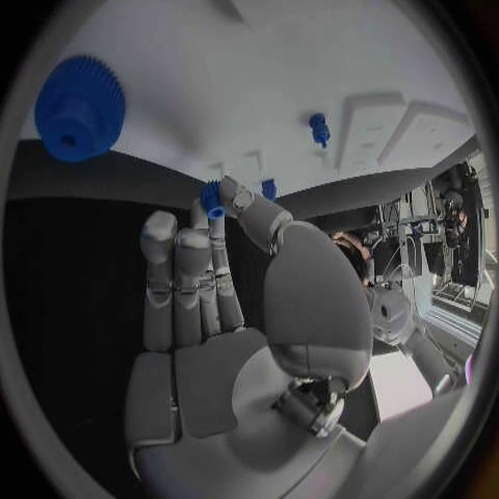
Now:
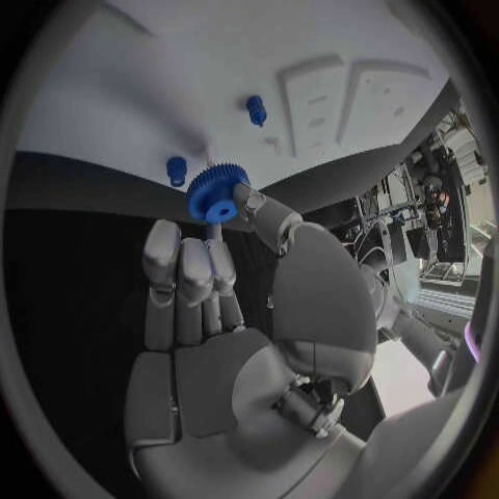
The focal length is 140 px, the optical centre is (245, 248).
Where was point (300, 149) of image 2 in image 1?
[345, 164]
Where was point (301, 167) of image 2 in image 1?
[340, 178]
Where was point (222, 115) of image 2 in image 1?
[285, 127]
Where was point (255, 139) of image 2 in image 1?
[307, 151]
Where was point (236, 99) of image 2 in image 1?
[301, 115]
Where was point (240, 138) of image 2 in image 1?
[294, 149]
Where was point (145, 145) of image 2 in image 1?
[198, 143]
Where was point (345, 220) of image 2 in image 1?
[365, 224]
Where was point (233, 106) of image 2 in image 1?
[297, 121]
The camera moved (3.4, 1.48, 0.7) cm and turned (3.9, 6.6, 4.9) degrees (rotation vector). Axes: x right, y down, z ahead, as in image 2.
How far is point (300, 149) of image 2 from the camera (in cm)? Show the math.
Match in image 1: (345, 164)
Lens distortion: too large to triangulate
Estimated depth: about 15.6 cm
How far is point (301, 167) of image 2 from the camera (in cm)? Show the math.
Match in image 1: (340, 178)
Lens distortion: too large to triangulate
Estimated depth: about 21.3 cm
